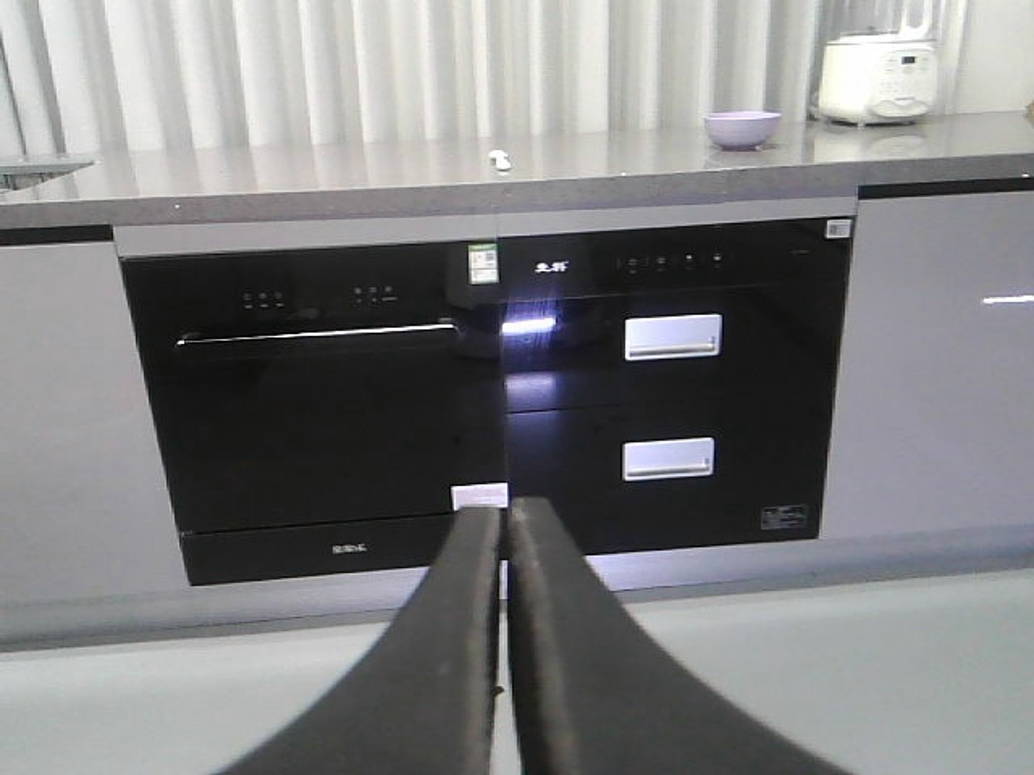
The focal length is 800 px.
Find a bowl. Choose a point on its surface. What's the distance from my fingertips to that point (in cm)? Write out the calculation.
Where the fingertips would meet: at (501, 551), depth ≈ 12.0 cm
Bowl: at (740, 129), depth ≈ 138.1 cm
Ahead = object depth - fingertip depth = 138.1 - 12.0 = 126.1 cm
Right of the fingertips ≈ 41.4 cm
Down from the fingertips ≈ -41.3 cm
Straight-line distance = sqrt(ahead^2 + right^2 + down^2) = sqrt(126.1^2 + 41.4^2 + (-41.3)^2) = 139.0 cm
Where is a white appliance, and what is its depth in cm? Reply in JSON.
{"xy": [878, 68], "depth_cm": 160.8}
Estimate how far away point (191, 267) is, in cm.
122.9
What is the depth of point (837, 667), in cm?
134.8
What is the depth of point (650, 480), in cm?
144.5
